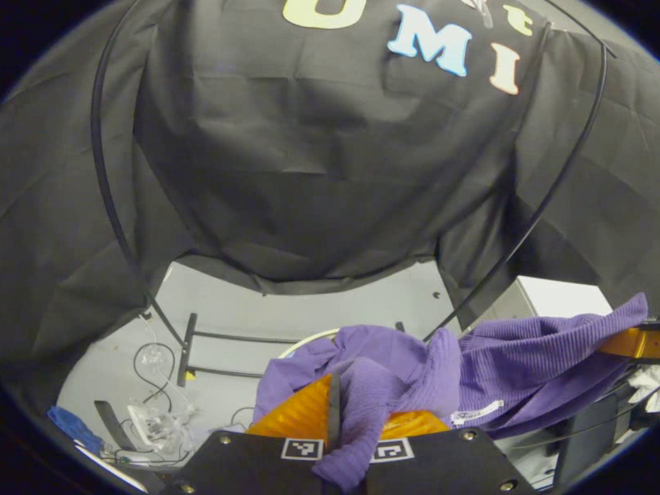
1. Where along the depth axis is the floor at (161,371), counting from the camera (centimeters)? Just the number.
65.4
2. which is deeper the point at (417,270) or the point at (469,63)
point at (417,270)
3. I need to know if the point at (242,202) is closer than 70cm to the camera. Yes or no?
no
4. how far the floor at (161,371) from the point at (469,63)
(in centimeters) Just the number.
178.4
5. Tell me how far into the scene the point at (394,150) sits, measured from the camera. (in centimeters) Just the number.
88.5
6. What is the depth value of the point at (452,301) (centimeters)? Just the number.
121.1
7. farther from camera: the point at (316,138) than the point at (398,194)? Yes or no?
no
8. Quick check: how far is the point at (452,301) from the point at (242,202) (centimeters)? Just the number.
112.7
